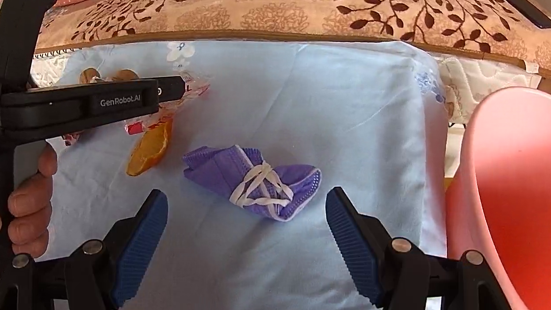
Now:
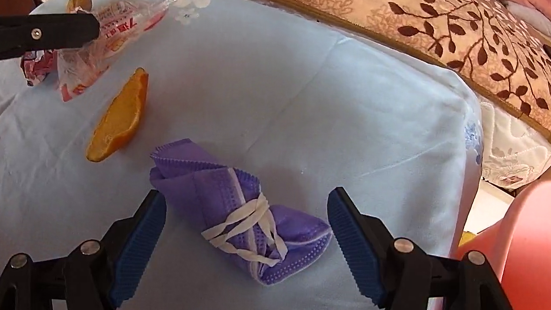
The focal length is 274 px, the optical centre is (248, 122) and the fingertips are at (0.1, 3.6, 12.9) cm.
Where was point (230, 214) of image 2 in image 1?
[245, 176]
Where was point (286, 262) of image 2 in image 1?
[294, 200]
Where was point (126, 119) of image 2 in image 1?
[157, 145]
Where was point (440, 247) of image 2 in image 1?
[414, 164]
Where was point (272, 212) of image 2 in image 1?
[275, 171]
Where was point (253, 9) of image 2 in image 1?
[229, 46]
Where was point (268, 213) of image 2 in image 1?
[272, 172]
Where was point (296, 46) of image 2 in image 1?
[269, 62]
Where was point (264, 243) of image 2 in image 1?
[274, 190]
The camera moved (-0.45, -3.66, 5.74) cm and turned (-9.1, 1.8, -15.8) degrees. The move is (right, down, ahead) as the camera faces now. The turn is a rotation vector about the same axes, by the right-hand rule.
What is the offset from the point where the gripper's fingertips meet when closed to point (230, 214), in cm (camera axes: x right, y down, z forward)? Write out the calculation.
Same point in image 1: (245, 176)
Lens distortion: small
With the camera's turn undone = (245, 176) rotated by (9.1, -1.8, 15.8) degrees = (228, 128)
Disparity in y = 128 - 214 = -86 px
Pixels from centre = 128 - 122 = 6 px
Depth = (focal length * move down - pixels from centre * move ahead) / disparity = (274 * (-3.66) - 6 * 5.74) / (-86) = (-1002.84 - 34.44) / (-86) = -1037.28 / (-86) = 12.1 cm
Right of the camera ≈ -0.8 cm
Down from the camera ≈ 4.2 cm
From the fingertips = (right, down, depth) - fingertips = (-0.8, 4.2, 12.1) - (0.1, 3.6, 12.9) = (-0.9, 0.6, -0.8) cm
Between the fingers? yes
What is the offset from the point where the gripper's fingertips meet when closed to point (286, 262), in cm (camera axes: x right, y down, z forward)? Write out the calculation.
Same point in image 1: (294, 200)
Lens distortion: too large to triangulate
Depth by eye ≈ 11.2 cm
Right of the camera ≈ 1.7 cm
Down from the camera ≈ 6.4 cm
From the fingertips = (right, down, depth) - fingertips = (1.7, 6.4, 11.2) - (0.1, 3.6, 12.9) = (1.6, 2.8, -1.7) cm
Between the fingers? no
